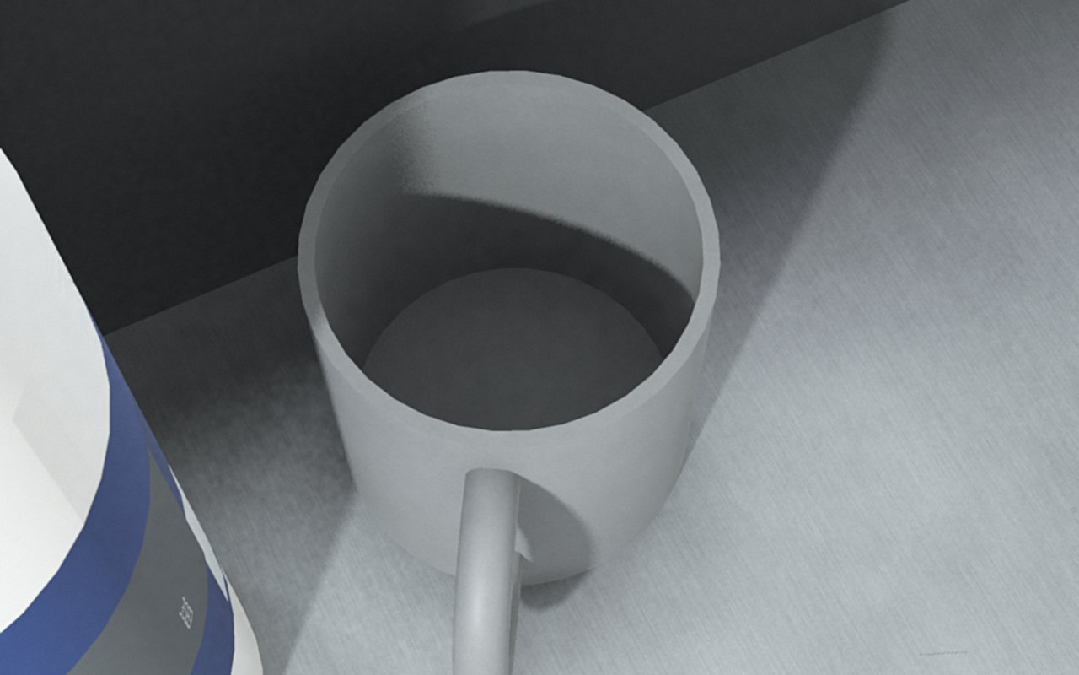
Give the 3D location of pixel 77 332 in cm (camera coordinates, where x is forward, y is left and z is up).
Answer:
(23.0, 5.7, 0.1)

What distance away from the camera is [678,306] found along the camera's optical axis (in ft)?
1.24

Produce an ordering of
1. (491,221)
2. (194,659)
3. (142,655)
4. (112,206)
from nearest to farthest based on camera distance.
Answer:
(142,655) < (194,659) < (112,206) < (491,221)

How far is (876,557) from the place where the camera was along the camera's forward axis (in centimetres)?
39.4

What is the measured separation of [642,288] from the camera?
1.301ft

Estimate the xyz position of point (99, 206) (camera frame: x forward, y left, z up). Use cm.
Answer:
(37.0, 8.8, 2.6)

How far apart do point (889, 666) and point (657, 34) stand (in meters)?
0.15

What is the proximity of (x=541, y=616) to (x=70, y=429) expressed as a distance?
179 mm

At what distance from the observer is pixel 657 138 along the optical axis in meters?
0.34

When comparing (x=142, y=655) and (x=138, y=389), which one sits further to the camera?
(x=138, y=389)

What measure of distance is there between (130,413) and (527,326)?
0.16 meters

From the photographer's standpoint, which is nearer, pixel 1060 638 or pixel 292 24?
pixel 292 24

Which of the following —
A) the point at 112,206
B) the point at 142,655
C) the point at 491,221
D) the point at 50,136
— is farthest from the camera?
the point at 491,221

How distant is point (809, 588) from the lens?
1.283ft

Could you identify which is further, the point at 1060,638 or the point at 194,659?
the point at 1060,638

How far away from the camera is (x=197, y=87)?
0.35m

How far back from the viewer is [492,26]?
1.242 ft

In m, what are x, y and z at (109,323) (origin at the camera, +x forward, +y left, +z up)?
(0.412, 0.096, 0.003)

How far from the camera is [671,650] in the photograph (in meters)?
0.39

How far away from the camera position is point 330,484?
15.78 inches

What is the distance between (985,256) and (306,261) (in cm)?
17.1

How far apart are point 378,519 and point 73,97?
0.367 ft

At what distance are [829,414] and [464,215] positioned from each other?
92 mm
